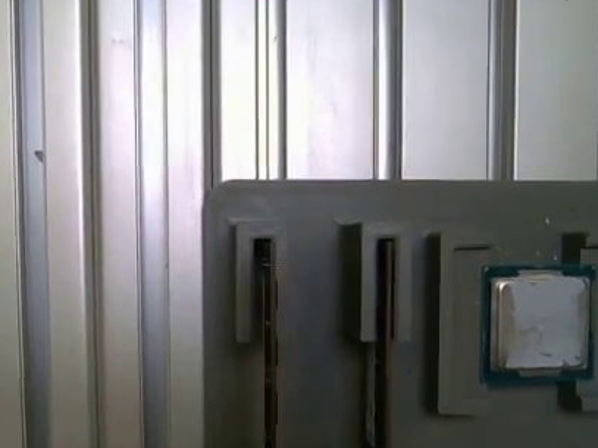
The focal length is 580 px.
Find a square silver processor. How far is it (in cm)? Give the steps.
Location: (539, 335)
Opposite edges: (539, 271), (539, 373)
Apparent size = 373 - 271 = 102 px
Physical size ~ 3.2 cm
Depth = focal length * physical size / apparent size = 580 * 3.2 / 102 = 18.2 cm
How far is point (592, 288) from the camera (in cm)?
18.1
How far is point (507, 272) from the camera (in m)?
0.180
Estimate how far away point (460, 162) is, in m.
0.195
